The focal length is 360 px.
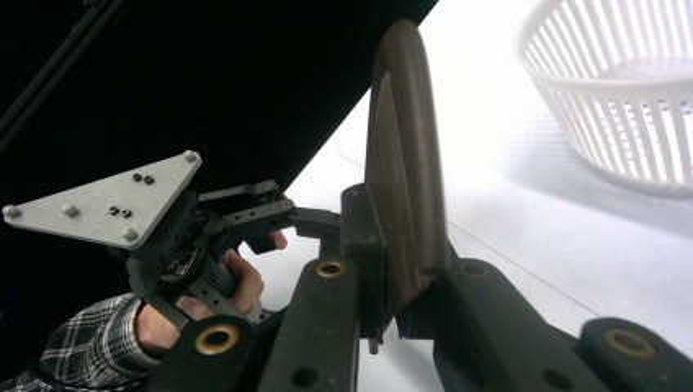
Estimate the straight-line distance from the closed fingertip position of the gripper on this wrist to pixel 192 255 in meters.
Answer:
0.15

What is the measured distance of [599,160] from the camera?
22.1 centimetres

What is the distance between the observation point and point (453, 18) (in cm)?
46.9

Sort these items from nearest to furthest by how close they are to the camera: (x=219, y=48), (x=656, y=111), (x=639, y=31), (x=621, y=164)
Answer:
(x=656, y=111)
(x=621, y=164)
(x=639, y=31)
(x=219, y=48)

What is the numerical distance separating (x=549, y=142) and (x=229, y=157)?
3.102ft

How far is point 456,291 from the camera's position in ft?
0.22

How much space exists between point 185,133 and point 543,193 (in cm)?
95.9

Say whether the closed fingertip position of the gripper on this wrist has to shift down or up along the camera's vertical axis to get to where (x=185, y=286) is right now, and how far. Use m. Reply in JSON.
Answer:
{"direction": "down", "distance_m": 0.045}

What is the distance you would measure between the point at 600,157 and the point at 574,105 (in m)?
0.05

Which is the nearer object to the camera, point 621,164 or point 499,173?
point 621,164

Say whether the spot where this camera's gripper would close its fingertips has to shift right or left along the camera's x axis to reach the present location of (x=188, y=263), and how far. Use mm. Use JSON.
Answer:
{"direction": "left", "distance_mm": 102}

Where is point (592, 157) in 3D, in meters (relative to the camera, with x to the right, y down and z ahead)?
(0.159, -0.025, 0.227)

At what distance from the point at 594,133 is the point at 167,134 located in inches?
39.65

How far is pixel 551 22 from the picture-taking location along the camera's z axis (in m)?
0.23

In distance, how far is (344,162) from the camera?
18.44 inches

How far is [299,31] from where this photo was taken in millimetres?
1019

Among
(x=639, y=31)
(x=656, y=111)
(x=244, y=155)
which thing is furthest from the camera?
(x=244, y=155)

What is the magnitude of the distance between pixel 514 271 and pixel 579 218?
0.06 m

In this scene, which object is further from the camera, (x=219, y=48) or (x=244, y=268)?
(x=219, y=48)

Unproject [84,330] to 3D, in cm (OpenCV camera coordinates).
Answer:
(-22.6, 11.6, 30.5)

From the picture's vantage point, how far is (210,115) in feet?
3.29

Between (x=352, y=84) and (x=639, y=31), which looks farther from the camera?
(x=352, y=84)

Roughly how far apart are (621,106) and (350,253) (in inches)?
6.56

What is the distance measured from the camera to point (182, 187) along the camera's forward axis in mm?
189

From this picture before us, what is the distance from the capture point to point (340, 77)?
3.671ft

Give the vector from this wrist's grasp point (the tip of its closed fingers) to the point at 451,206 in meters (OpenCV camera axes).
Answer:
(0.085, 0.000, 0.199)

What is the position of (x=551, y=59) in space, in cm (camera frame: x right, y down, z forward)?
(14.2, -9.4, 24.2)
